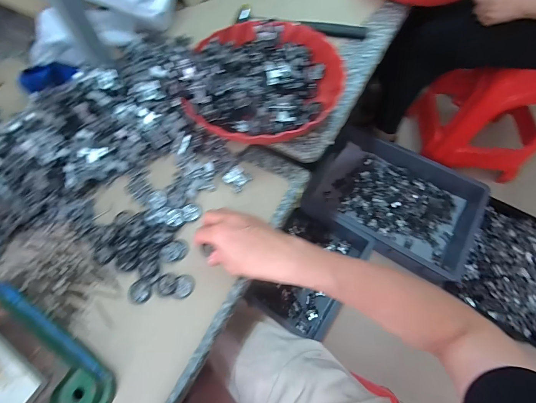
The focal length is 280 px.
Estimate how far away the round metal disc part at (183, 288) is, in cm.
35.5
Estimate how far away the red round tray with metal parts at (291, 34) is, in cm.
42.4
